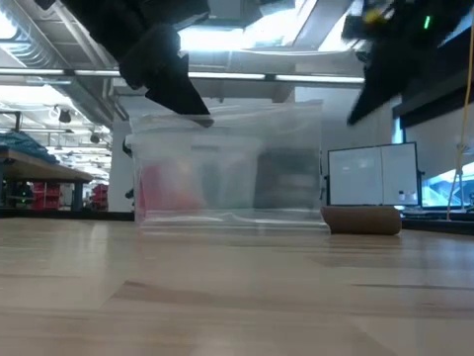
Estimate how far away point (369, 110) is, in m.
0.396
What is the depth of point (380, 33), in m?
0.387
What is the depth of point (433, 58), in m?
0.318
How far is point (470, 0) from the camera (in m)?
0.348
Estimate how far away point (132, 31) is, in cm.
30.6
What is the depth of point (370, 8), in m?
0.370
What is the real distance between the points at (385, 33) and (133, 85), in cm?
31.5
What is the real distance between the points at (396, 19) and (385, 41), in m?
0.074
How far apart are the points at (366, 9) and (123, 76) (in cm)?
30.3
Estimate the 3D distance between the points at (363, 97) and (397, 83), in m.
0.040
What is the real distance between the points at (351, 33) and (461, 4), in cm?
10.8
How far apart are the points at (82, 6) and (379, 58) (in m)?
0.302
